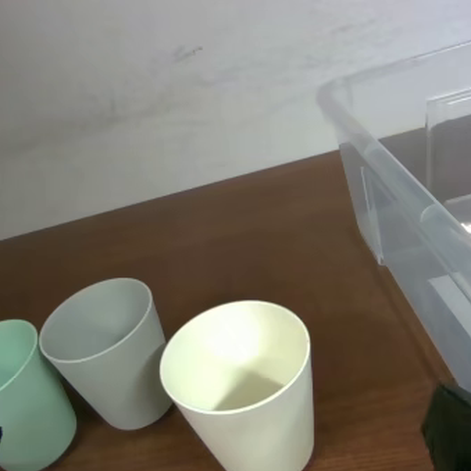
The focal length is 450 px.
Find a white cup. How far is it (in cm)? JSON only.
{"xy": [100, 331], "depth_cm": 33.1}
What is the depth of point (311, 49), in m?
0.547
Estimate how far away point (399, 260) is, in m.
0.331
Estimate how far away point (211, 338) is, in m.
0.265
